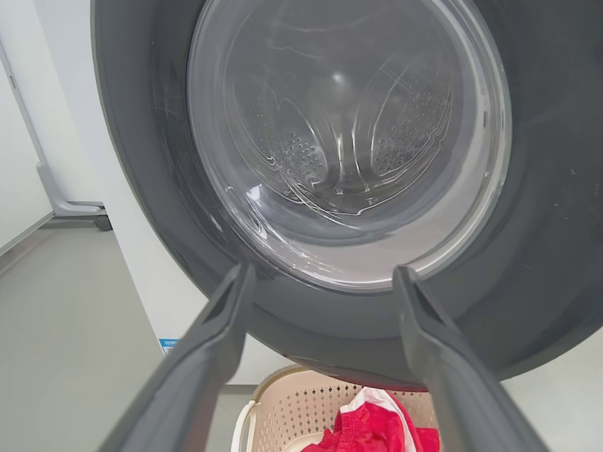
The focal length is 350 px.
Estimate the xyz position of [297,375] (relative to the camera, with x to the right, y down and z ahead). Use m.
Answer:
(-0.005, 0.202, 0.458)

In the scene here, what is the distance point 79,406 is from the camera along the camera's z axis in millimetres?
511

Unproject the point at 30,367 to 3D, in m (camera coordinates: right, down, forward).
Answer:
(-0.428, 0.224, 0.557)

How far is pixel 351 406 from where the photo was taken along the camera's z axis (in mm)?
446

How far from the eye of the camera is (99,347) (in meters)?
0.61

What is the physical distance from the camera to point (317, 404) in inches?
18.99

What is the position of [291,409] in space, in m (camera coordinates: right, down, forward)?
(-0.014, 0.258, 0.477)

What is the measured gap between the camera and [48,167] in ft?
3.33

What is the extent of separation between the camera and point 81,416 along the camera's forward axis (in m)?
0.50

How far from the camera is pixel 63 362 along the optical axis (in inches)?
22.63

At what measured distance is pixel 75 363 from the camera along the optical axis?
1.895 feet

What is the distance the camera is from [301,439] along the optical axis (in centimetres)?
48.4
